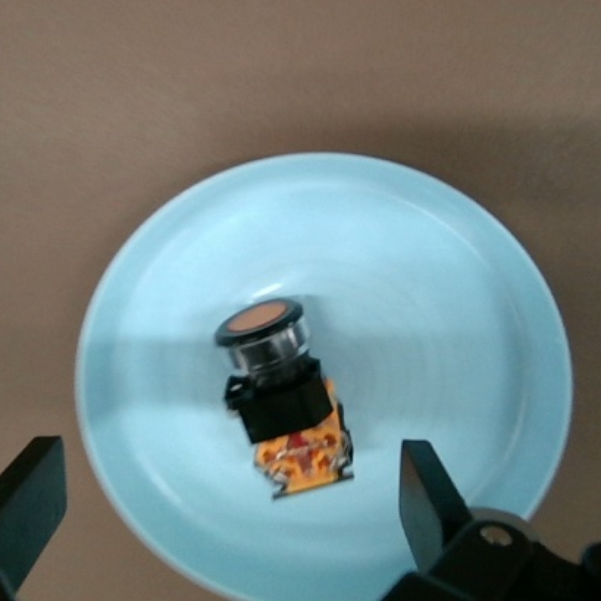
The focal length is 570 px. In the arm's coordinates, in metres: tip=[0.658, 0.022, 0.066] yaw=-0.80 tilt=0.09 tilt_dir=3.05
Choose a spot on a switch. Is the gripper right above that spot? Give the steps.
Switch: at (281, 394)
Where the gripper would land: (245, 416)
Gap right in the picture ≈ 0.013 m
Gap up in the picture ≈ 0.009 m
Picture right, in the arm's axes = (cos(yaw), sin(yaw)) = (cos(-0.80), sin(-0.80)) = (0.697, -0.717)
Picture up, in the arm's axes = (-sin(yaw), cos(yaw)) = (0.717, 0.697)
Move = gap right × picture right + gap up × picture up = 0.013 × (0.697, -0.717) + 0.009 × (0.717, 0.697) = (0.016, -0.003) m
Target = tip + move = (0.658, 0.022) + (0.016, -0.003) = (0.674, 0.019) m
Distance to move = √(0.016² + (-0.003)²) = 0.016 m
Lined up (within 0.02 m)? 0.016 < 0.02, so yes
